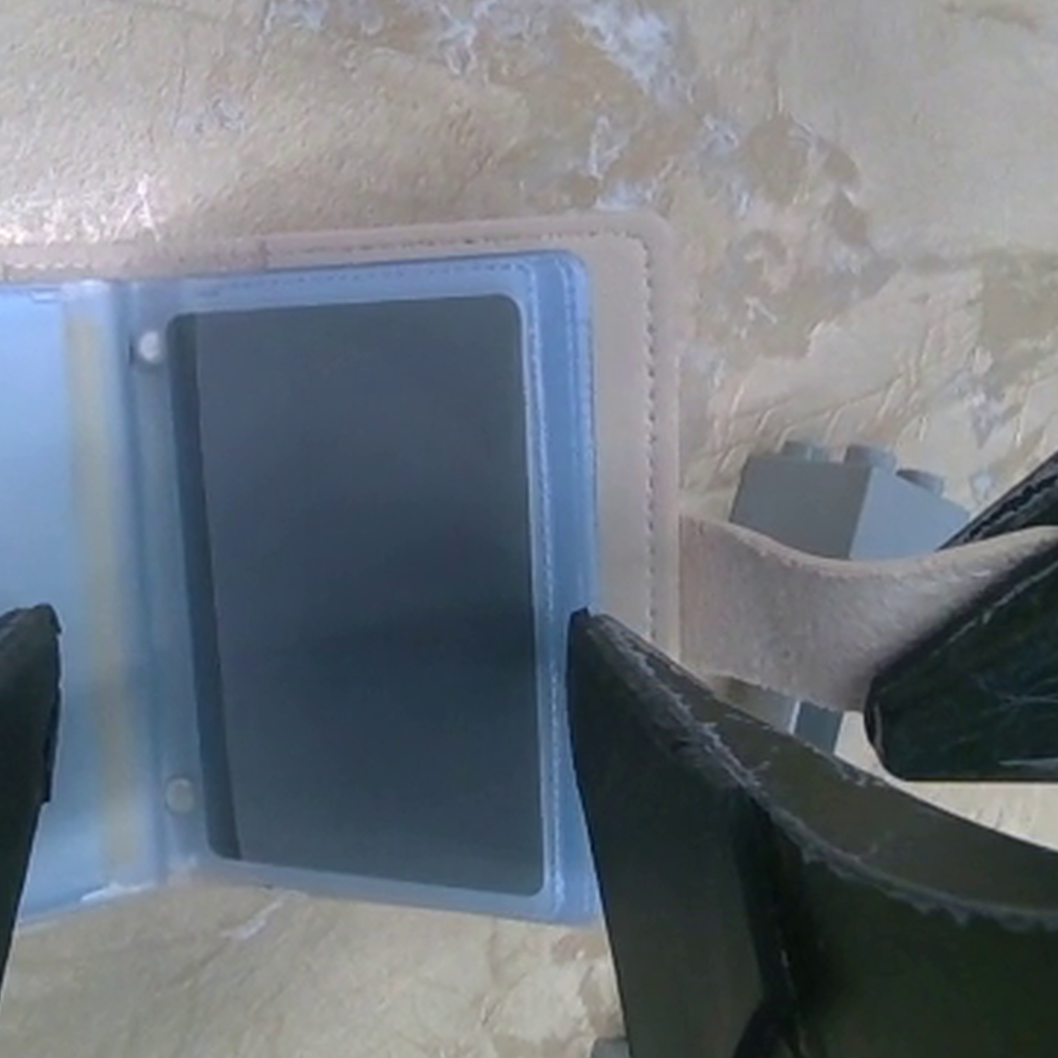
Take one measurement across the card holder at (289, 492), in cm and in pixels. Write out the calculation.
True size ≈ 9.5 cm
Opposite edges: (114, 279), (135, 887)
Size in the image = sqrt((135 - 114)^2 + (887 - 279)^2) = 608 px
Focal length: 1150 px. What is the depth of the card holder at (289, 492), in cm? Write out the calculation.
Depth = focal length * true size / size in the image = 1150 * 9.5 / 608 = 18.0 cm
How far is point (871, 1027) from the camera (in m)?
0.063
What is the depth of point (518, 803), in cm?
15.7
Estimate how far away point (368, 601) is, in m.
0.161
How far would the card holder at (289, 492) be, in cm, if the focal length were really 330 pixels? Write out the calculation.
Depth = focal length * true size / size in the image = 330 * 9.5 / 608 = 5.2 cm
